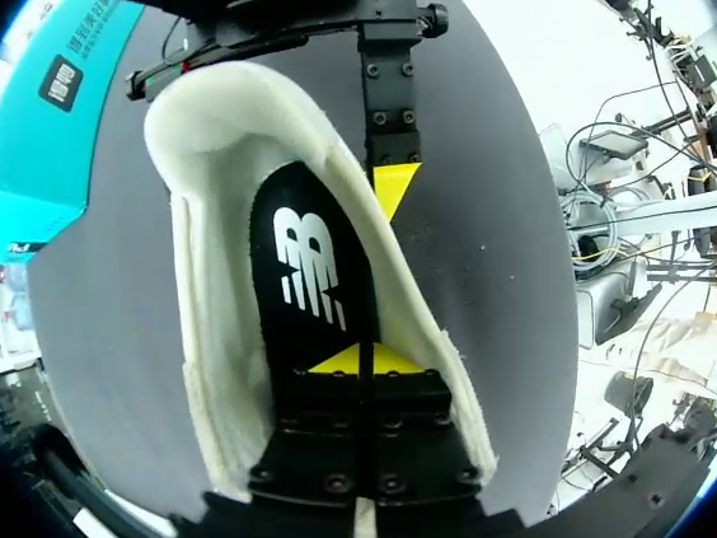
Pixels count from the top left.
Q1. how far is the surface at (186, 165) from the black insole at (313, 270) in real life
A1. about 0.074 metres

Q2. how far is the surface at (198, 209) from the surface at (200, 237) in real life
A2. about 0.010 metres

Q3. how far is the surface at (553, 185) from the surface at (573, 286) in real life
A3. about 0.082 metres

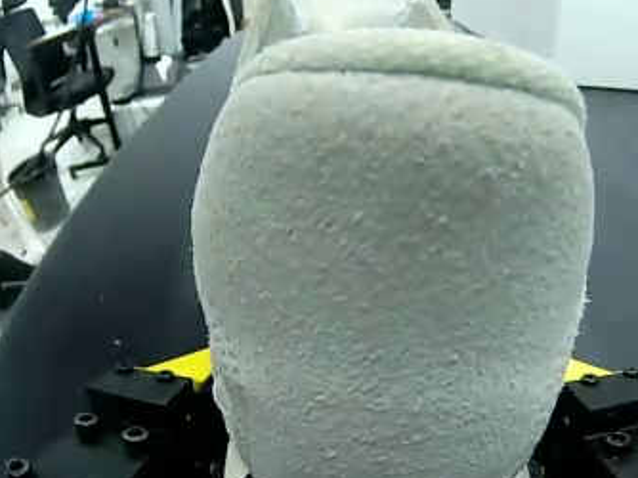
Q4. how far is the surface at (589, 289) from the surface at (85, 56) in real life
A4. about 2.499 metres

Q5. how far is the surface at (575, 350) from the surface at (459, 224) in real life
A5. about 0.119 metres

Q6. how far is the surface at (35, 144) from the surface at (92, 123) in real life
A6. about 0.569 metres

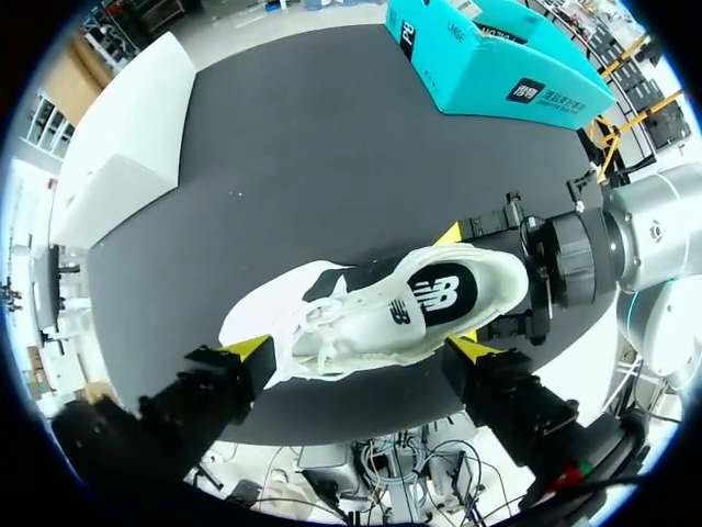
Q7. how far is the shoe at (373, 313) from the surface at (250, 208) in real life
A7. about 0.197 metres

Q8. how far is the surface at (506, 202) from the surface at (171, 254) in real life
A8. about 0.475 metres

Q9. how far is the surface at (400, 275) from the surface at (180, 134) in real life
A9. about 0.401 metres

